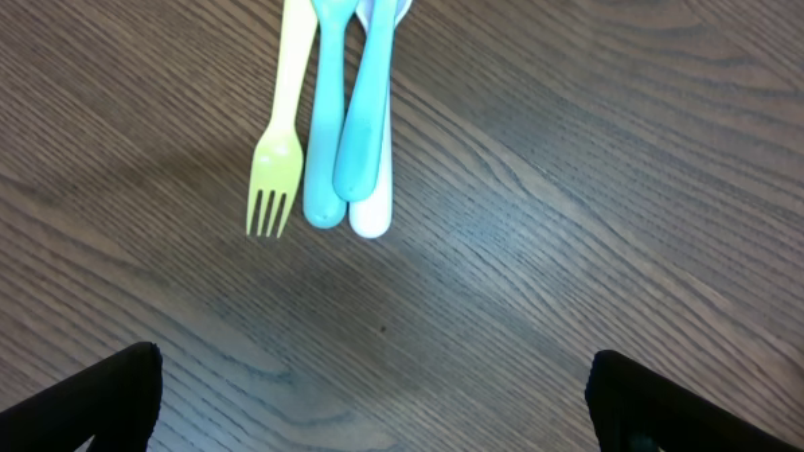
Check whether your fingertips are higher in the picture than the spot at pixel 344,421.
Yes
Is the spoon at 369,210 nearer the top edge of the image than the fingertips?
Yes
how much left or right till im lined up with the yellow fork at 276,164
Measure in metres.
Left: 0.051 metres
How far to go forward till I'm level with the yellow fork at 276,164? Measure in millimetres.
140 millimetres
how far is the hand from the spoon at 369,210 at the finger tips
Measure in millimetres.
132 millimetres
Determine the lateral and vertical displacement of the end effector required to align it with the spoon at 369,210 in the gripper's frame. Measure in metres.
Left: 0.004 metres, down: 0.025 metres
